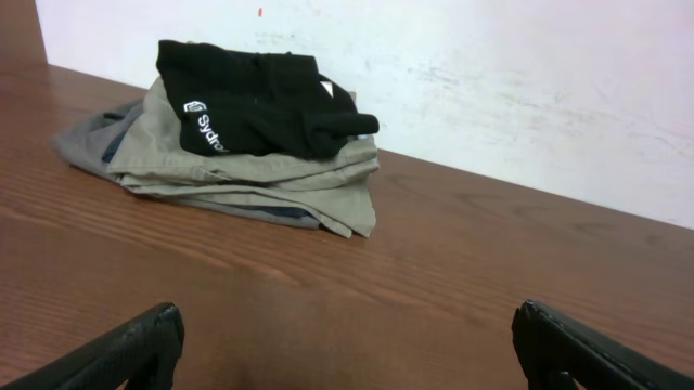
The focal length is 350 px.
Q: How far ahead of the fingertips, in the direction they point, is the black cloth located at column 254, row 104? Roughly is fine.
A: The black cloth located at column 254, row 104: 12in.
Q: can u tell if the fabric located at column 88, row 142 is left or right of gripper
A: Left for the fabric located at column 88, row 142.
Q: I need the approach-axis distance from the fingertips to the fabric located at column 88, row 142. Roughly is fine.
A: I'd say 11in.
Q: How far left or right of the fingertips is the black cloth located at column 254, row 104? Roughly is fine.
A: Best guess: 4in left.
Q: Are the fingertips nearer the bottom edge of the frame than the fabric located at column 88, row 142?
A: Yes.
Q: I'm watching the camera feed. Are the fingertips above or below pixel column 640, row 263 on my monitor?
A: In the picture, the fingertips are below pixel column 640, row 263.
